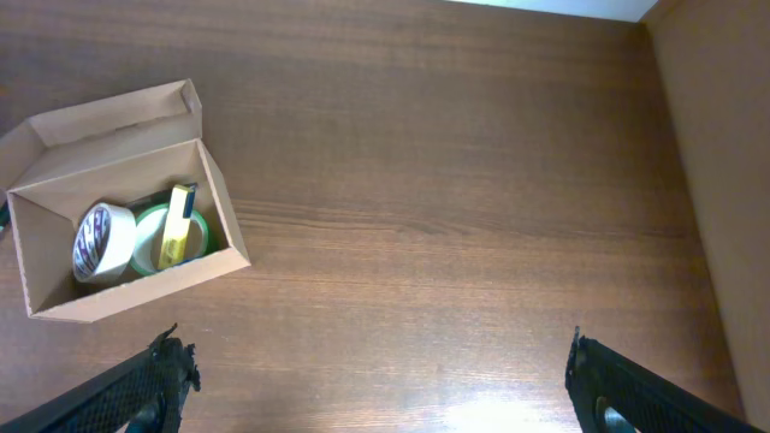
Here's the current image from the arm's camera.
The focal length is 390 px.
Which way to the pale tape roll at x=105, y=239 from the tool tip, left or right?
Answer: Left.
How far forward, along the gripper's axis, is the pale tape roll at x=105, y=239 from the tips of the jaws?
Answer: 29.7 centimeters.
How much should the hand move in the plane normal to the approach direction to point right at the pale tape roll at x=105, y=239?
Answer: 30.2 centimeters to the left; 12.7 centimeters down.
